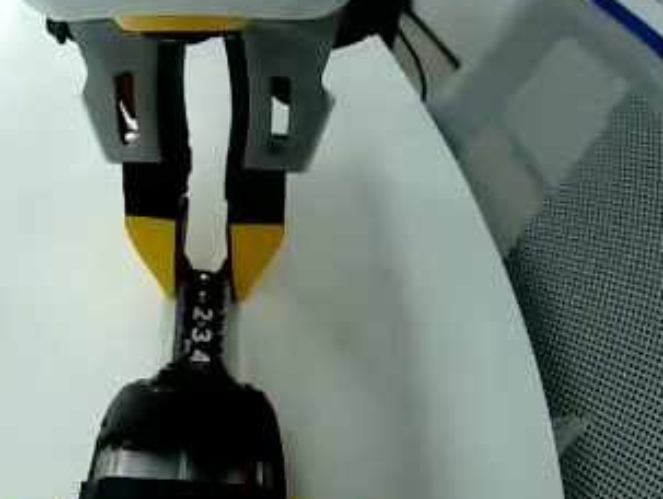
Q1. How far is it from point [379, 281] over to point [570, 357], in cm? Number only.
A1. 14.7

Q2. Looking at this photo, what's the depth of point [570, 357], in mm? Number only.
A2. 270

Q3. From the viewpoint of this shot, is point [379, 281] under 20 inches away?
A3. yes

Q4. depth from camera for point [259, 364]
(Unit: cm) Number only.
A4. 18.9

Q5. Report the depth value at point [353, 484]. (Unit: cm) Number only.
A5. 16.6

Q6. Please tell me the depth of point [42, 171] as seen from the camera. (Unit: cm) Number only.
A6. 22.9

